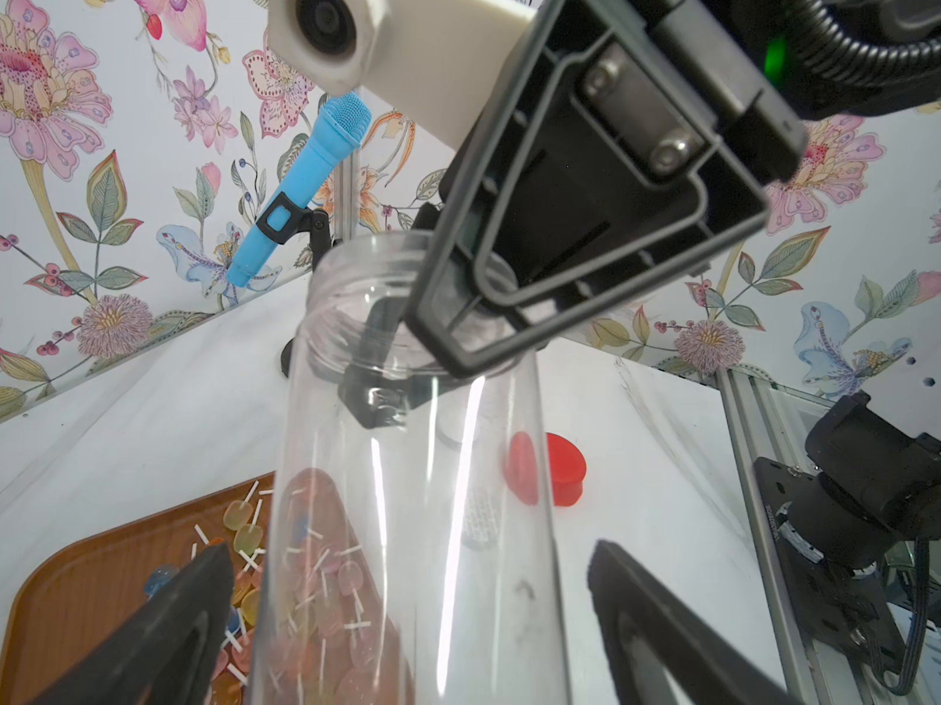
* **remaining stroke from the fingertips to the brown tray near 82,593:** 11.6cm
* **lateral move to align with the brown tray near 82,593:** left by 23.8cm
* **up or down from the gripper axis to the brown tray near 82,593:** down
